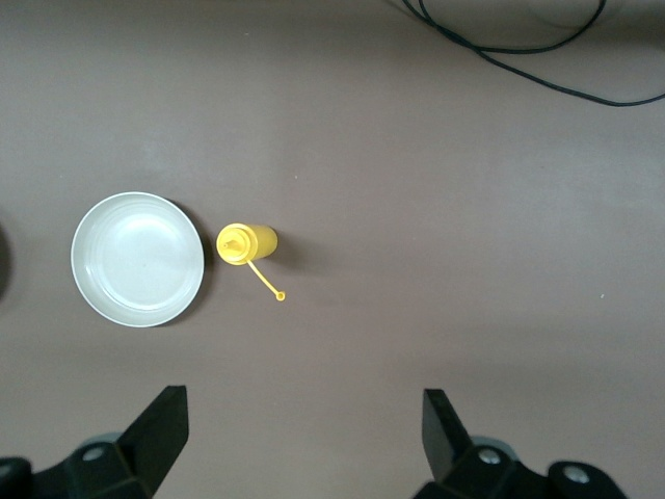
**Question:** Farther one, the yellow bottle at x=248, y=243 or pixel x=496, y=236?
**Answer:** Pixel x=496, y=236, it's more distant.

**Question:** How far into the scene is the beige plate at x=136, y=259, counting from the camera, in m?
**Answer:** About 0.599 m from the camera.

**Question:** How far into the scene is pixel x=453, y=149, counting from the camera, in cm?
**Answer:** About 57.6 cm.

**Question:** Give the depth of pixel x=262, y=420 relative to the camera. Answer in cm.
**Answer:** It's roughly 61.7 cm from the lens.

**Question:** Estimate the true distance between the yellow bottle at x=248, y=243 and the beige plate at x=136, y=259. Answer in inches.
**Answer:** I'd say 9.9 in.

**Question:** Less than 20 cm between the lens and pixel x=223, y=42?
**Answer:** no

